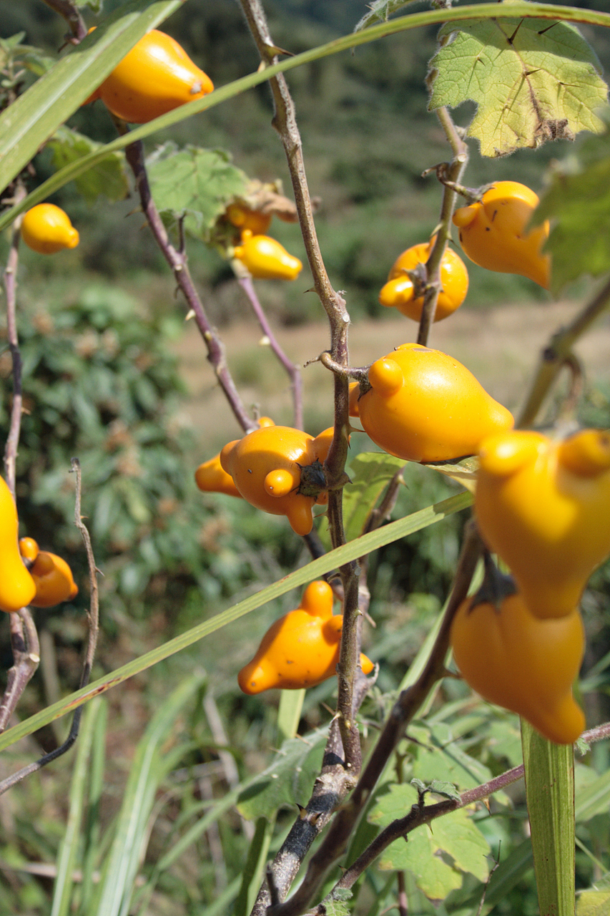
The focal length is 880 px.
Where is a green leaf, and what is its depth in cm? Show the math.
Position in the image: (519, 81)
Edge pixels: (431, 62), (606, 99)
Apparent size = √((606 - 431)² + (99 - 62)²) = 179 px
Actual size ≈ 8.8 cm
Depth = focal length · actual size / apparent size = 880 · 8.8 / 179 = 43.3 cm
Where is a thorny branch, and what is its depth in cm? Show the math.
Position in the image: (186, 283)
Edge pixels: (114, 118), (249, 431)
Apparent size = √((249 - 114)² + (431 - 118)²) = 341 px
Actual size ≈ 20.7 cm
Depth = focal length · actual size / apparent size = 880 · 20.7 / 341 = 53.4 cm
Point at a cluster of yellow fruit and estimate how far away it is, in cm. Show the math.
Position in the image: (482, 247)
Edge pixels: (383, 304), (538, 202)
Apparent size = √((538 - 383)² + (304 - 202)²) = 186 px
Actual size ≈ 8.7 cm
Depth = focal length · actual size / apparent size = 880 · 8.7 / 186 = 41.2 cm
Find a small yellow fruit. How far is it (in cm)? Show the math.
Position in the image: (48, 229)
Edge pixels: (23, 218), (78, 242)
Apparent size = √((78 - 23)² + (242 - 218)²) = 60 px
Actual size ≈ 3.6 cm
Depth = focal length · actual size / apparent size = 880 · 3.6 / 60 = 52.8 cm
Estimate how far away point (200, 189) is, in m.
0.607
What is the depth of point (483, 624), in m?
0.284
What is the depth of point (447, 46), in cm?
42.7
